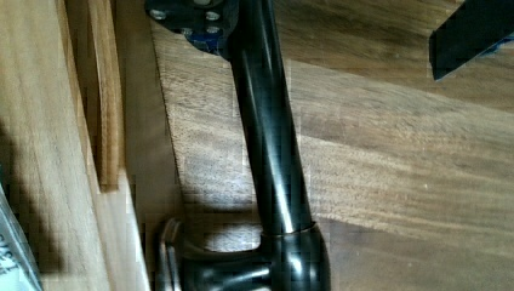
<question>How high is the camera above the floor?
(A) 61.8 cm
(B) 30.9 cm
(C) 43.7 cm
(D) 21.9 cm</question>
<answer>(D)</answer>
